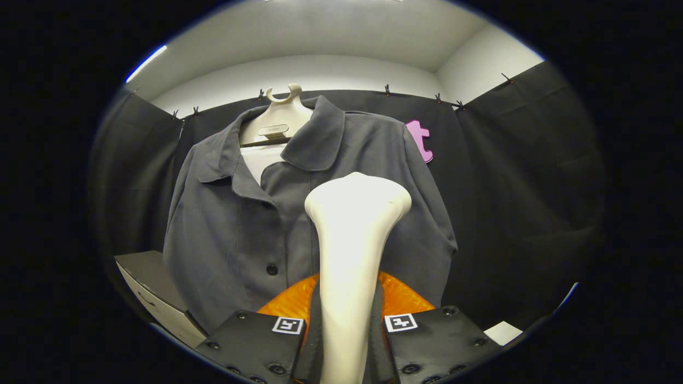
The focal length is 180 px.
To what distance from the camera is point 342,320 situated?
7.8 centimetres

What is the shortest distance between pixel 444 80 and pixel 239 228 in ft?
8.201

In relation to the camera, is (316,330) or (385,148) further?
(385,148)

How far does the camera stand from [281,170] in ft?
0.672

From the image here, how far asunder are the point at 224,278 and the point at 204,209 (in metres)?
0.111

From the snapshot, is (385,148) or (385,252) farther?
(385,148)

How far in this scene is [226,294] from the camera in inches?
6.52

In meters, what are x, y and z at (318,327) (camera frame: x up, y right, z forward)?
(-0.075, -0.012, 0.062)

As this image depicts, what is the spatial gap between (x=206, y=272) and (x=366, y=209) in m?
0.240

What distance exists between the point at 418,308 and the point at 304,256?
0.139 metres

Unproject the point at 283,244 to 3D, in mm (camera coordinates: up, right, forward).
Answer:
(-66, -65, 184)

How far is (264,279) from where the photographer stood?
0.171 meters

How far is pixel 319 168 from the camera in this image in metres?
0.207

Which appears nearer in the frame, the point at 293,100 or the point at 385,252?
the point at 385,252

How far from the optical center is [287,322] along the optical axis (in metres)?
0.058

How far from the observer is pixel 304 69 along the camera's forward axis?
139.4 cm

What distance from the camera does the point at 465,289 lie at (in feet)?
2.250

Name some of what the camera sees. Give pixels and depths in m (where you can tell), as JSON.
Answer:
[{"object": "dark grey button-up shirt", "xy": [237, 224], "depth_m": 0.188}, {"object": "garment steamer", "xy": [353, 239], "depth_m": 0.117}, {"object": "cream hanger", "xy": [281, 112]}]
